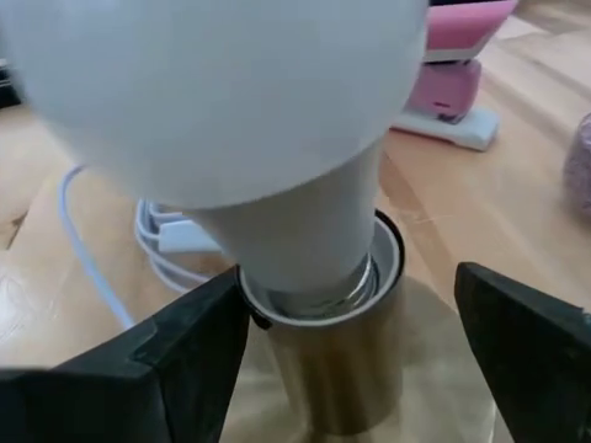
[request] Give the 3D distance separating the point at (445, 38) and the point at (30, 150).
[reply] approx 12.0 inches
[request] Which of these two is further from the camera: the pink stapler at (450, 86), the point at (347, 415)?
[reply] That would be the pink stapler at (450, 86).
[request] Could you estimate how far the socket at (339, 351) is from the camera?
[reply] Maybe 3.6 inches.
[request] Which one's further back, the point at (462, 185) or the bulb at (235, 123)?
[reply] The point at (462, 185) is the farther one.
[request] Give the depth of the point at (411, 268) relative to the camera.
[reply] That's 6.8 inches.
[request] please estimate depth for the point at (518, 49)
[reply] Somewhere near 12.5 inches.
[request] Find the depth of the point at (30, 150).
[reply] The camera is 12.5 inches from the point at (30, 150).
